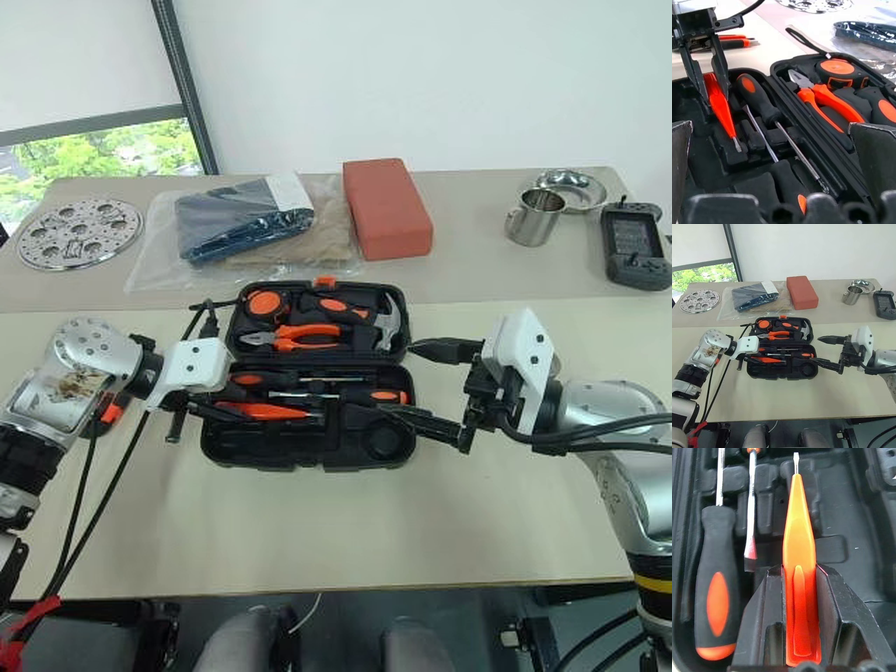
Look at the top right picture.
In camera coordinates, the orange-and-black utility knife at <733, 40> has a depth of 441 millimetres.
A string stretched from pixel <780, 51> to the orange-and-black utility knife at <733, 40> would measure 85 millimetres.
The camera sees pixel <818, 60> at a depth of 383 millimetres.
Straight-line distance, pixel <710, 43> to pixel <802, 191>: 194 millimetres.
The distance of pixel <720, 75> from pixel <818, 60> is about 158 millimetres.
From the viewpoint of this photo, pixel <802, 191> is 215 millimetres away.
